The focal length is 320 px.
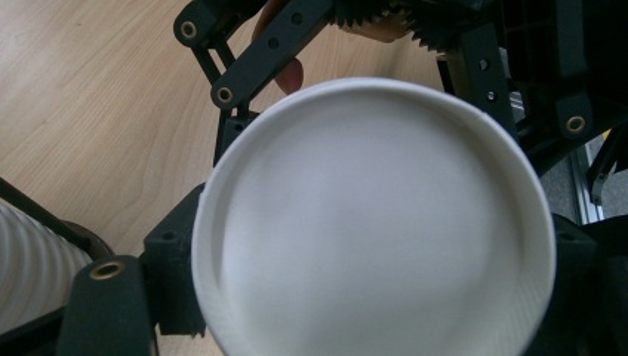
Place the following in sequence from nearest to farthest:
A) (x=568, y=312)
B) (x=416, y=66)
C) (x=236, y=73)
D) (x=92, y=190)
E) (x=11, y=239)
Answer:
(x=568, y=312) → (x=236, y=73) → (x=11, y=239) → (x=92, y=190) → (x=416, y=66)

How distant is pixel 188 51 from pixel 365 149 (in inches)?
11.36

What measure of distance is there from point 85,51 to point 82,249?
0.625 feet

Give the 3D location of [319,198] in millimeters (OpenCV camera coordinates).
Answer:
(1, 5, 74)

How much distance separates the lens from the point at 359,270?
0.078m

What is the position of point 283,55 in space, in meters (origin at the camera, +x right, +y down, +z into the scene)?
(-0.009, -0.037, 0.098)

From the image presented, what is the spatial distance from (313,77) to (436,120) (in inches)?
10.11

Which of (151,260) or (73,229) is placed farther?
(73,229)

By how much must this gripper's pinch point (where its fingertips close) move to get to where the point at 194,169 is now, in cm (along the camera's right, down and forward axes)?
(-10.3, -1.4, 13.6)

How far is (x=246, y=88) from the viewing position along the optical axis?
0.327 ft

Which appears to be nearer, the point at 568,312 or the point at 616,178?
the point at 568,312

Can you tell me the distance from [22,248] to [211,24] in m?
0.129

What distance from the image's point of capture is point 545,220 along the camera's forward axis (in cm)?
6.6

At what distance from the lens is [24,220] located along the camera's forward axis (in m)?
0.150

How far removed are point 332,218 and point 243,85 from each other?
0.052 m

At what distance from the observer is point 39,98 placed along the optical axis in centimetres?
25.7

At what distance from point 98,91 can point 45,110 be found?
40mm

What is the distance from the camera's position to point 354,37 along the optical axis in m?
0.343

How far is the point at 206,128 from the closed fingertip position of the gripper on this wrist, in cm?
19.0

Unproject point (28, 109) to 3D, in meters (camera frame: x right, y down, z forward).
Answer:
(-0.225, -0.055, 0.251)

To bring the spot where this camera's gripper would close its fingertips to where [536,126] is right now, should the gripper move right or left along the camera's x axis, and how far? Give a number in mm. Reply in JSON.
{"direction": "right", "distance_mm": 62}

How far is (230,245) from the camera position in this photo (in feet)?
0.246

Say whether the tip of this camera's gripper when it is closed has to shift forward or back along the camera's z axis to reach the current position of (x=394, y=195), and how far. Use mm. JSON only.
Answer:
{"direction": "back", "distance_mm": 40}

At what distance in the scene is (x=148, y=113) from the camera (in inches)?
10.47

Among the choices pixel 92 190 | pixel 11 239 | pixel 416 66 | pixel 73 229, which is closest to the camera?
pixel 11 239

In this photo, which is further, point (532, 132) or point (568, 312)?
point (532, 132)

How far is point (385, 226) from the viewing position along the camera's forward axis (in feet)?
0.247
